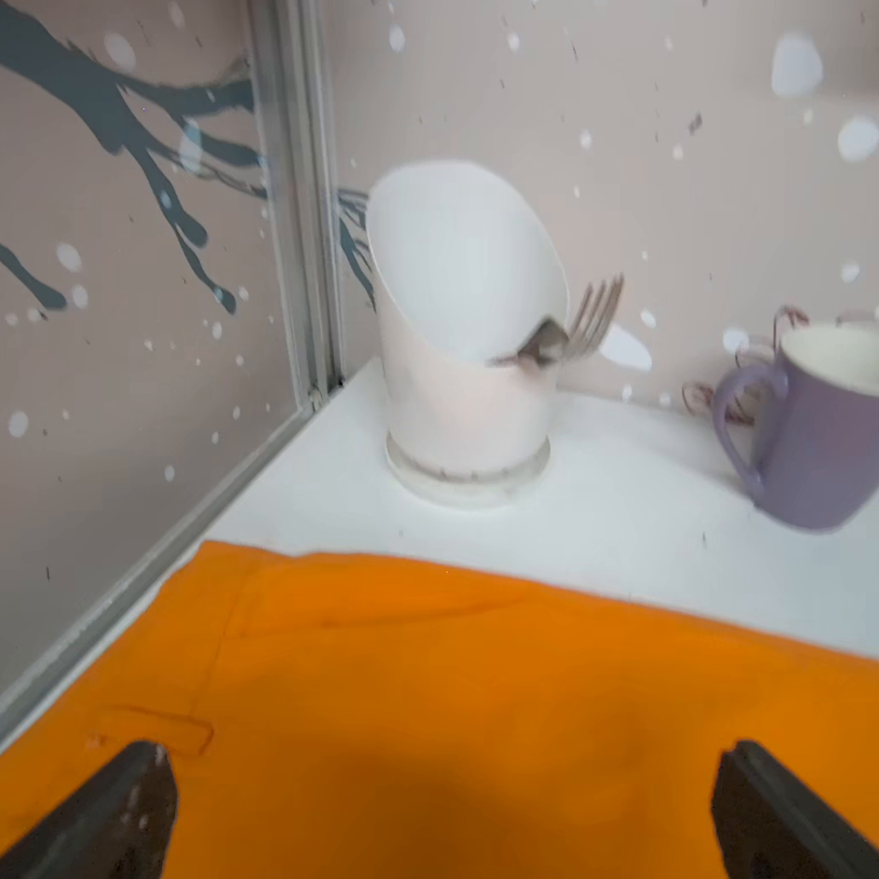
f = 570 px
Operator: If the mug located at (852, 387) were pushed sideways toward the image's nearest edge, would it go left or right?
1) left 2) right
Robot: 2) right
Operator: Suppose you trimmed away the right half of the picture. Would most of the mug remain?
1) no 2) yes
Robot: 1) no
